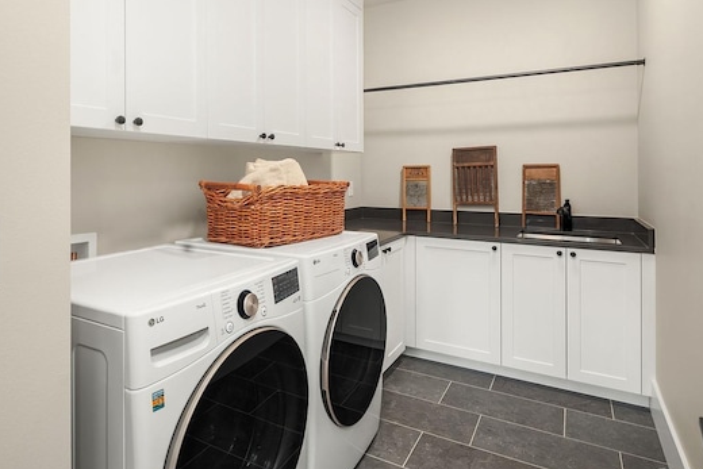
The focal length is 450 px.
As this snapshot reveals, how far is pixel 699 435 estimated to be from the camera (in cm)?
152

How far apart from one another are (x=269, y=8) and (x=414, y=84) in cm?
146

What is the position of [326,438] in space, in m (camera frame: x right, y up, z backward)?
(-0.09, -0.72, -1.61)

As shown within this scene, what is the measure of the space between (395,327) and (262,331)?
1654mm

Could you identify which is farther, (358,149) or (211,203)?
(358,149)

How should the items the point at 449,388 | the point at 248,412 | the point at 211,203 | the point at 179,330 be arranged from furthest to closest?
the point at 449,388 > the point at 211,203 > the point at 248,412 > the point at 179,330

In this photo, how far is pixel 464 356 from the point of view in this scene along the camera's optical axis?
2.82 meters

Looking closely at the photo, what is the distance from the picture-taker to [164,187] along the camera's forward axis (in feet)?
6.19

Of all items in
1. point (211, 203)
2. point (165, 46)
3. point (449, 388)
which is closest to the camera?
point (165, 46)

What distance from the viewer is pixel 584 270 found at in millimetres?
2491

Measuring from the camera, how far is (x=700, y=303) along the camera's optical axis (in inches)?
57.6

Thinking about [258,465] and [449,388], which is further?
[449,388]

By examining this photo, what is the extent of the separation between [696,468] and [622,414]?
0.88 meters

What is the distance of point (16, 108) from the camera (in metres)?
0.74

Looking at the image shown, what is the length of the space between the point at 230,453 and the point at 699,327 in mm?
1454

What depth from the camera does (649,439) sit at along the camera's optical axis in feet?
7.17

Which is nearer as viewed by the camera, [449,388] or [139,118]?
[139,118]

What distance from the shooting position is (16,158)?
746 mm

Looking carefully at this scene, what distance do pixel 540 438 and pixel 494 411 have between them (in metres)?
0.27

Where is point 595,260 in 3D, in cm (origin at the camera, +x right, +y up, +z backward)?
(127, -13, -246)

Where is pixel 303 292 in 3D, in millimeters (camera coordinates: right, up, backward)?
(-160, -188, -1462)

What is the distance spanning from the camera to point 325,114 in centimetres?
244

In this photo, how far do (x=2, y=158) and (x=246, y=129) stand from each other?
118 centimetres
